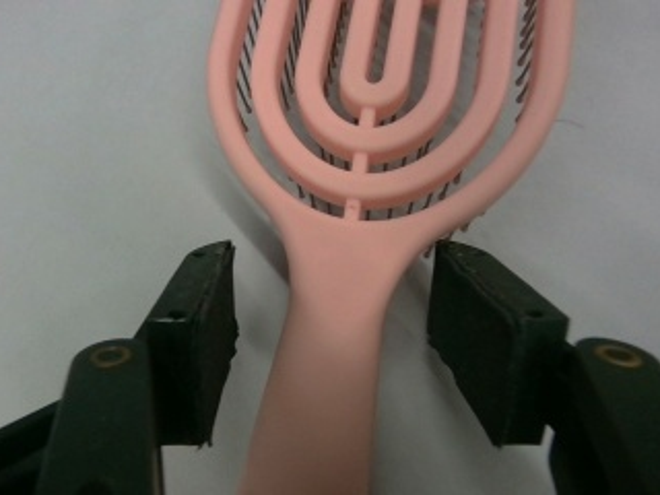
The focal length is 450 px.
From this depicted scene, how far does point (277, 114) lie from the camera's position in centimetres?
9.0

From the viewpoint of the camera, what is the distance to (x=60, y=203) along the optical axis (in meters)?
0.120

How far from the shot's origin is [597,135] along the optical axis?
0.127 meters

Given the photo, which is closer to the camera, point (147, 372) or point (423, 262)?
point (147, 372)

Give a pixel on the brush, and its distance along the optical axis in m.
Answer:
(374,104), 0.084 m

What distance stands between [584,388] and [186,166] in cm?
10.5

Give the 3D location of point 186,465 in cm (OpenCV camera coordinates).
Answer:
(-3.3, 5.1, 10.1)

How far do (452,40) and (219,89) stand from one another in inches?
1.77

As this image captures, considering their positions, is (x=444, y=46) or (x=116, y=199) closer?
(x=444, y=46)

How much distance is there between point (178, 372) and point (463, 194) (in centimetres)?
5.9

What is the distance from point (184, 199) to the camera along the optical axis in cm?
12.0

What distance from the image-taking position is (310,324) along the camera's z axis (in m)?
0.088

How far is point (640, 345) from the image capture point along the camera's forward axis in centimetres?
11.1

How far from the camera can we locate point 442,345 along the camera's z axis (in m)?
0.093

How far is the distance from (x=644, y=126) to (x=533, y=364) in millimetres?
95

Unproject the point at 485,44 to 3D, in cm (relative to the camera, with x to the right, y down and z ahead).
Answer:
(3.2, -4.2, 9.4)

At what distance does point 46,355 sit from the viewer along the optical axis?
0.354 ft

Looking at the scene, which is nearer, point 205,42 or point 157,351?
point 157,351
